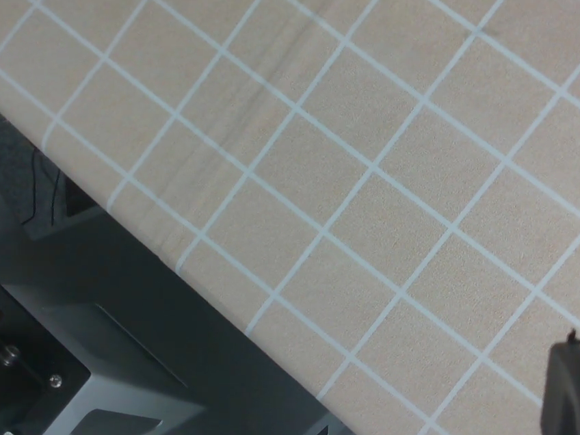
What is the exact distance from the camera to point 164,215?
0.327 meters

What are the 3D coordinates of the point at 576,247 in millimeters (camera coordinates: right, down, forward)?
(132, 14, 278)

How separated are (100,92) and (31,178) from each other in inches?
38.44

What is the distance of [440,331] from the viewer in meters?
0.292

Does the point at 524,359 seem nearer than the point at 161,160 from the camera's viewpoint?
Yes

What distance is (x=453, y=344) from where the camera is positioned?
0.952 feet

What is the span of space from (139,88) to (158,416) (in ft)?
0.792

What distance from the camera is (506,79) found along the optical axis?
288 millimetres

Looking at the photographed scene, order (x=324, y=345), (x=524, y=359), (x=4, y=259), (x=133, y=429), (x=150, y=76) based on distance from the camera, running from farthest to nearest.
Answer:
(x=4, y=259)
(x=133, y=429)
(x=150, y=76)
(x=324, y=345)
(x=524, y=359)

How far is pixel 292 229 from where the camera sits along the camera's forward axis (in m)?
0.310

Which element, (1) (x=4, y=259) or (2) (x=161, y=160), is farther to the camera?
(1) (x=4, y=259)

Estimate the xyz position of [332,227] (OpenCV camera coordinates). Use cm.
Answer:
(2.1, 0.5, 30.6)

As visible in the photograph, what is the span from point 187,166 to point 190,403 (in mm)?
242

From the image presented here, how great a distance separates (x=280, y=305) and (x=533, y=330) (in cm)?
12.3

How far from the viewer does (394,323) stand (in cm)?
29.7

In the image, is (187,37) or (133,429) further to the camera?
(133,429)

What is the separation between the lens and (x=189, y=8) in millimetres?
327

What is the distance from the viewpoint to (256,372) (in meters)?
0.580

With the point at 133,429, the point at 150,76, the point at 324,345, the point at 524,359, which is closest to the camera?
the point at 524,359

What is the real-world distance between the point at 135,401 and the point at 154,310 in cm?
18.4

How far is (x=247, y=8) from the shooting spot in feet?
1.048

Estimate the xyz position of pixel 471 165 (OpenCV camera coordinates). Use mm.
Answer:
(86, -25, 291)
